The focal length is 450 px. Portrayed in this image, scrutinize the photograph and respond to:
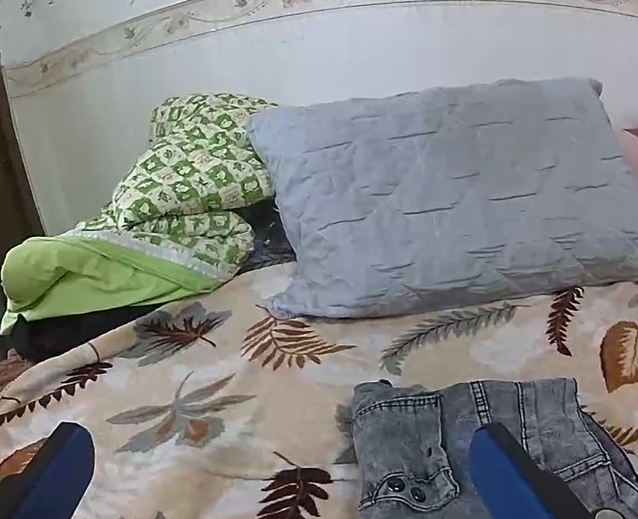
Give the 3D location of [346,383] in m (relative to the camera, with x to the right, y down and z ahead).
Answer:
(0.034, 0.144, 0.507)

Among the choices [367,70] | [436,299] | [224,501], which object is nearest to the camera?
[224,501]

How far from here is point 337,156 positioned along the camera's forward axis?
681mm

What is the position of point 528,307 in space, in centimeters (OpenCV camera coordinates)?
(30.9, 6.5, 60.0)

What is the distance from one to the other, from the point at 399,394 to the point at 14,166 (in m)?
1.15

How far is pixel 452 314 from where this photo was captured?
61.2 cm

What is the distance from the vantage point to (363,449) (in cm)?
35.4

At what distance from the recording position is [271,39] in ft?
3.10

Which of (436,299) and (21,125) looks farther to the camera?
(21,125)

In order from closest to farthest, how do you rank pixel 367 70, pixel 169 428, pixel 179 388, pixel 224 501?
1. pixel 224 501
2. pixel 169 428
3. pixel 179 388
4. pixel 367 70

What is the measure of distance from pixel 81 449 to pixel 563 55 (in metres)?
1.15

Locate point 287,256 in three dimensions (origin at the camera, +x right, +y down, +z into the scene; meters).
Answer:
(-0.054, -0.006, 0.780)

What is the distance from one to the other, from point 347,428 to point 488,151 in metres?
0.47

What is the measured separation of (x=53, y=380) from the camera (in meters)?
0.53

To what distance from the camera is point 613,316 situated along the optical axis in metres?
0.55

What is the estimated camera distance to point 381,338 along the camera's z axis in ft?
1.92

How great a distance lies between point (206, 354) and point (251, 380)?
0.10m

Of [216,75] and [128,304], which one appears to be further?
[216,75]

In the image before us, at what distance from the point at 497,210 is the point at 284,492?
0.49m

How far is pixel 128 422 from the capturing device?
18.16 inches

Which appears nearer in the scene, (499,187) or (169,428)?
(169,428)

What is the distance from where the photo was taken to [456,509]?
28.1 cm

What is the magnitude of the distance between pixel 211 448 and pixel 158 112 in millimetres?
836
